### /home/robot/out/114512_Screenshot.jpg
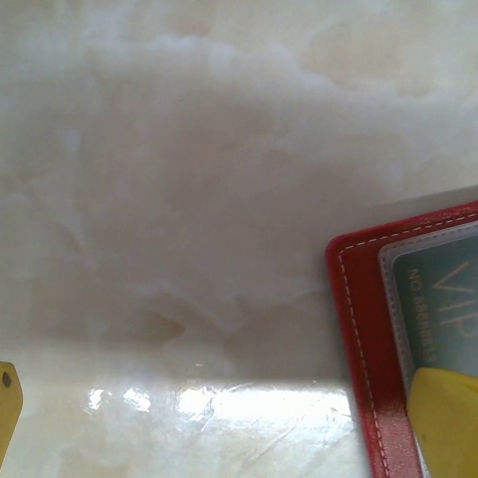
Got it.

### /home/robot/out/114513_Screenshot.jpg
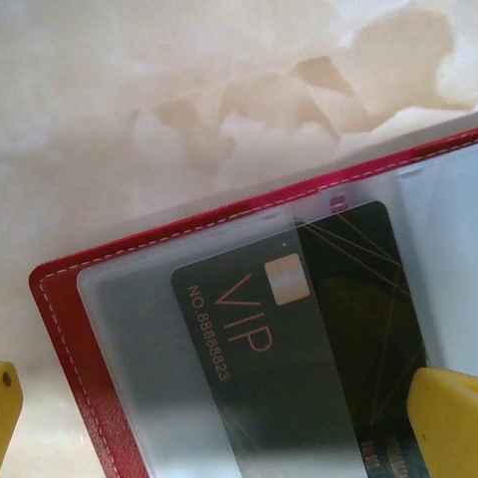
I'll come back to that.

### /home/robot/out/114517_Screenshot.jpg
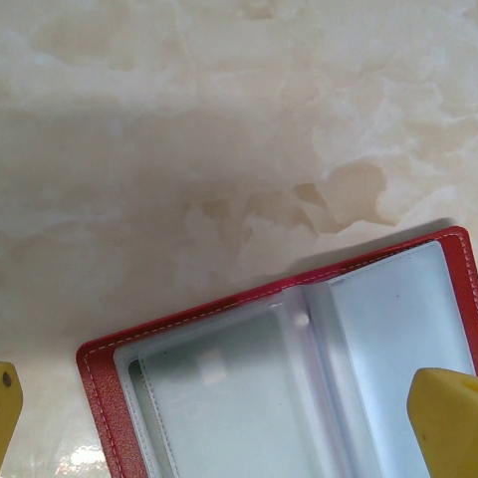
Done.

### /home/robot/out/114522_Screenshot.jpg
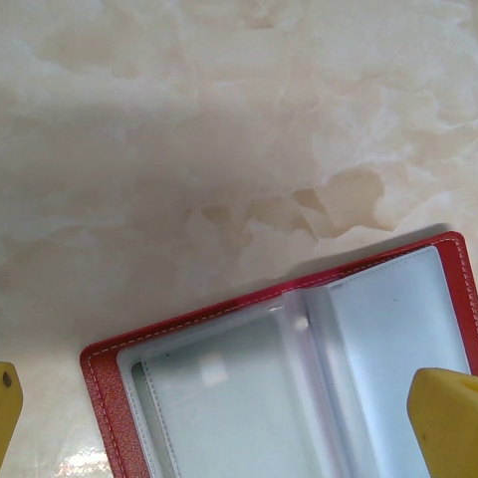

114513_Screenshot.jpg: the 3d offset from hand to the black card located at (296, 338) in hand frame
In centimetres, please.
Right 2.0 cm, up 0.9 cm and forward 0.7 cm

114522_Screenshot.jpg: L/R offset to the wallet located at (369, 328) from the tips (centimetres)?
Right 6.1 cm

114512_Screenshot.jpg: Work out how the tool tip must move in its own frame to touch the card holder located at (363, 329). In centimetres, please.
Right 3.9 cm, up 0.7 cm and forward 1.3 cm

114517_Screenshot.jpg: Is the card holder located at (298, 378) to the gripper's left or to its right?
Right

